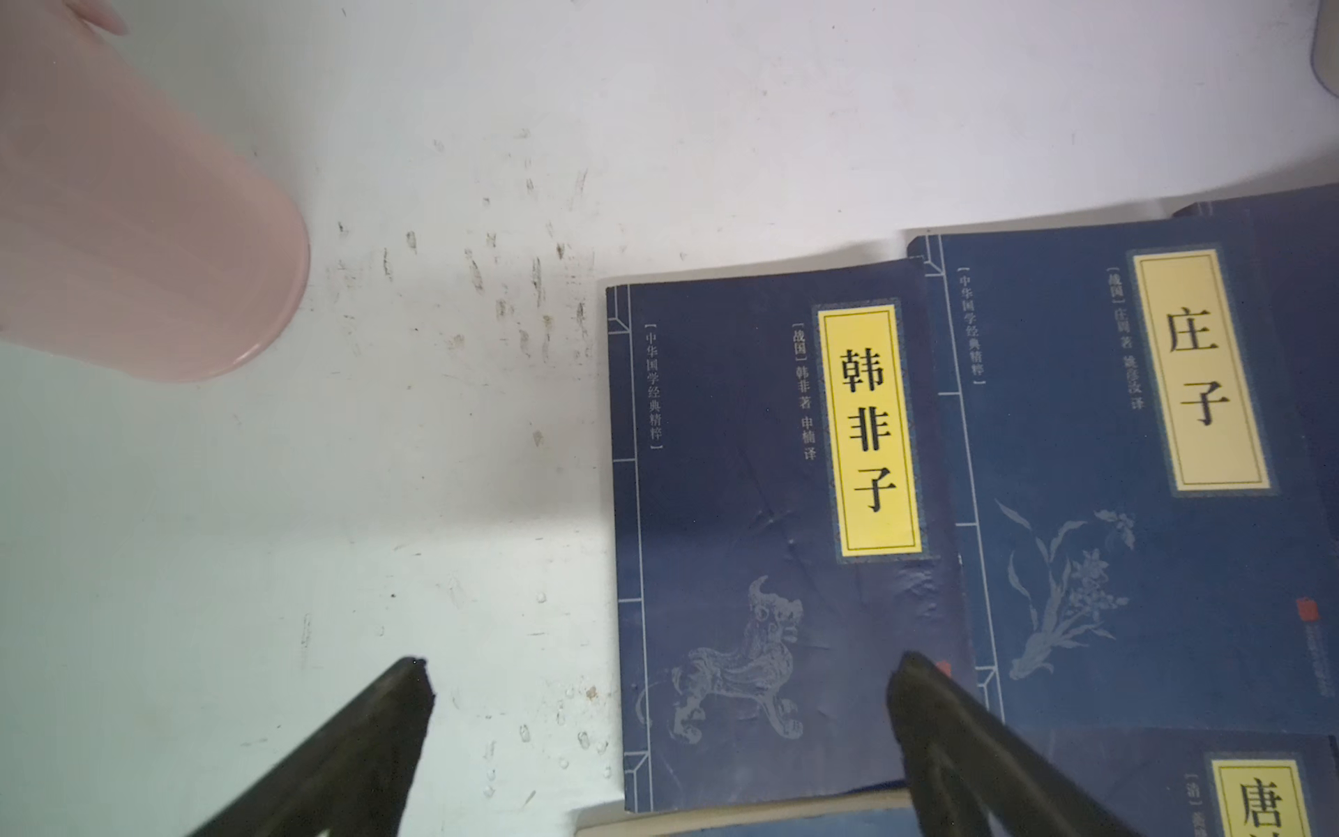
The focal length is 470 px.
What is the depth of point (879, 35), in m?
0.228
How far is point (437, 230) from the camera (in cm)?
20.3
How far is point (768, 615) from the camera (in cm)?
17.4
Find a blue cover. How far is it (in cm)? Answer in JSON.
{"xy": [1155, 600], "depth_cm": 17.5}
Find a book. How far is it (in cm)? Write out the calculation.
Position in the image: (788, 547)
Edges: (616, 550), (953, 521)
Size in pixels = √((953 − 616)² + (550 − 521)²) = 338 px
True size ≈ 12.8 cm
Depth = focal length × true size / size in pixels = 470 × 12.8 / 338 = 17.8 cm
